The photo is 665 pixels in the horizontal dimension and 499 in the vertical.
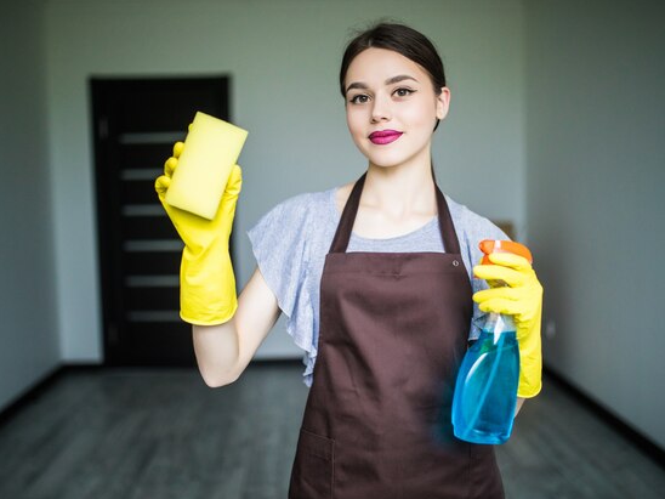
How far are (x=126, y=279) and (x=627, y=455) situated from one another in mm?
3229

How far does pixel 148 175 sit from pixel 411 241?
3.37 metres

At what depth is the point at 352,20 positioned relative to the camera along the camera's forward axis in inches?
157

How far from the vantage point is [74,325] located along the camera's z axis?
413cm

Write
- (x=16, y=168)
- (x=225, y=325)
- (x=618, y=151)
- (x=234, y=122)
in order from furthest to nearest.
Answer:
(x=234, y=122) > (x=16, y=168) > (x=618, y=151) > (x=225, y=325)

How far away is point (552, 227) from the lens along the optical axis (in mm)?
3650

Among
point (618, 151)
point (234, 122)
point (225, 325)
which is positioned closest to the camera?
point (225, 325)

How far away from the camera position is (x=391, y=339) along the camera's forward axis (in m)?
0.92

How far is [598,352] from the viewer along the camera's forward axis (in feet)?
10.2

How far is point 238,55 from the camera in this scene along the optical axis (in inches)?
157

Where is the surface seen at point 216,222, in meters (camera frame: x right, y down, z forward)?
(-0.16, -0.04, 0.83)

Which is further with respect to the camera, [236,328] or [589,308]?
[589,308]

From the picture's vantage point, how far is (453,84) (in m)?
4.04

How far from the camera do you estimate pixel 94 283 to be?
13.4ft

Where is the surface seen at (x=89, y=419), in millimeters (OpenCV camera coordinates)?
(-1325, 925, 3219)

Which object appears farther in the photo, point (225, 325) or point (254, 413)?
point (254, 413)

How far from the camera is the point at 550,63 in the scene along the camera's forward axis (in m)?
3.60

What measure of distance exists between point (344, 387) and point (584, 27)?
2982mm

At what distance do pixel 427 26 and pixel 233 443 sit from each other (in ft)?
9.62

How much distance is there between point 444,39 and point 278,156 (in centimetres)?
138

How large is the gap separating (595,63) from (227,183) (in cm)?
284

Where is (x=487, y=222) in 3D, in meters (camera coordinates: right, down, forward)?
(0.27, -0.05, 1.04)
